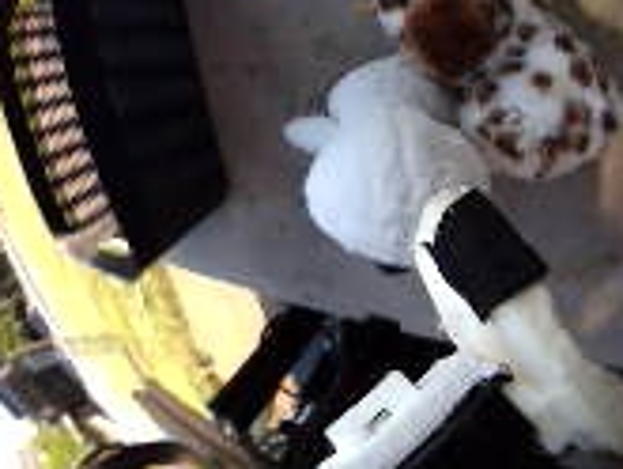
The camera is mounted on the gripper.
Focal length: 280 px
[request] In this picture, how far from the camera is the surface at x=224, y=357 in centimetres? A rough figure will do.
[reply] 177 centimeters
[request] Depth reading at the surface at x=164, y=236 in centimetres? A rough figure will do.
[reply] 23 centimeters
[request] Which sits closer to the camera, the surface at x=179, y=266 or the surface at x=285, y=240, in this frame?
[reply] the surface at x=285, y=240
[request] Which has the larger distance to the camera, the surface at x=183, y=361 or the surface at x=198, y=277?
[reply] the surface at x=183, y=361
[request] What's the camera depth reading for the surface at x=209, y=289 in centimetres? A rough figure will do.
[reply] 144 centimeters
